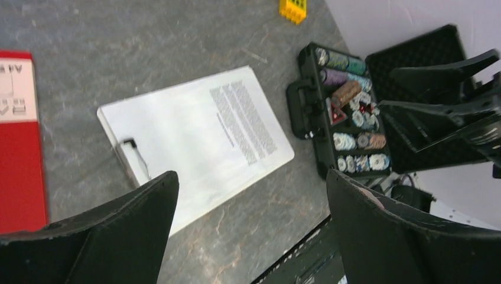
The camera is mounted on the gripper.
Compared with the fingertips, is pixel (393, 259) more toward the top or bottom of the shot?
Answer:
Bottom.
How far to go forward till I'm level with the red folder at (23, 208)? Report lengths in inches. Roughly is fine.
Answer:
About 2 in.
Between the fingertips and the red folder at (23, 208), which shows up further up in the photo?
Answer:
The fingertips.
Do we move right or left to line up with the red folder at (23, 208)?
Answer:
Left.
